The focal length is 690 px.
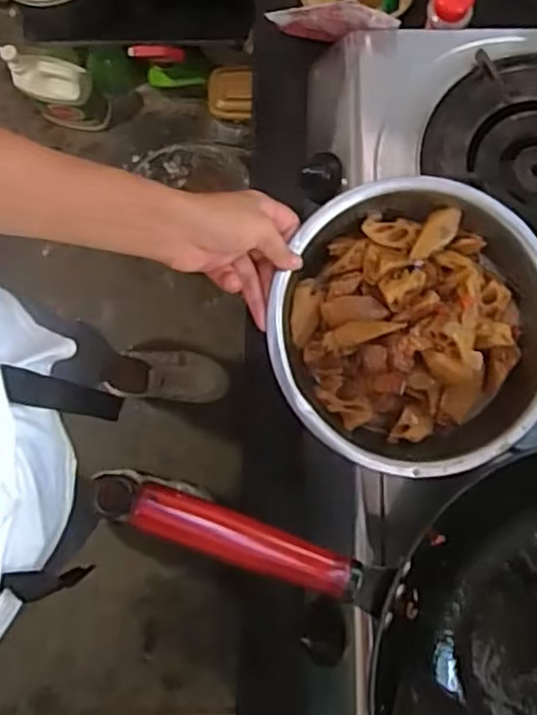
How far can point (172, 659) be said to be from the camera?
4.406ft

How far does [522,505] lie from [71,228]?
0.407m

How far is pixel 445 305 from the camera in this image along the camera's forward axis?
1.771ft

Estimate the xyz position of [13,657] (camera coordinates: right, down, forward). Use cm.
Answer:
(-41.2, 47.8, 128.8)

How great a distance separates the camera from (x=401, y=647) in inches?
21.56

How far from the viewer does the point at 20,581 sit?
0.481 metres

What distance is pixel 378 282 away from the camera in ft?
1.815

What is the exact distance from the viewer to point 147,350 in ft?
4.469

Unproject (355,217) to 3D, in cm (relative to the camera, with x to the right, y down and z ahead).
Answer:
(7.8, -12.5, 57.4)

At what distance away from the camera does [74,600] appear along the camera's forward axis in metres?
1.348

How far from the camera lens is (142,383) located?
130.1 cm

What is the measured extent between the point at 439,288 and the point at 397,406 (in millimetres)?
105

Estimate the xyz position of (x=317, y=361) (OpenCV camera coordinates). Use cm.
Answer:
(4.6, -0.3, 59.3)

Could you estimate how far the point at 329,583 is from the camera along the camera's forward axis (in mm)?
489

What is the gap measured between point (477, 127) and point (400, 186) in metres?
0.147

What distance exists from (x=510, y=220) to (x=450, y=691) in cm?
36.8
